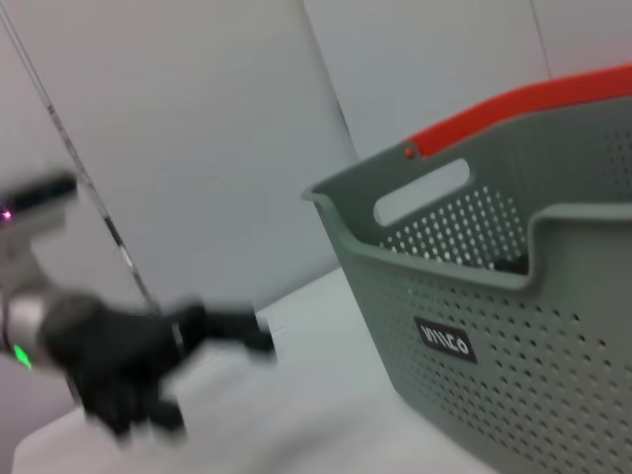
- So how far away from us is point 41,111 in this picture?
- About 760 millimetres.
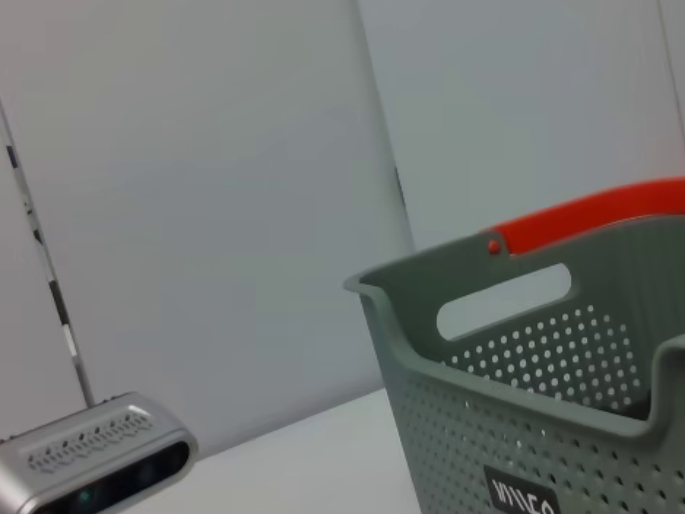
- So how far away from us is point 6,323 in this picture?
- About 838 millimetres.
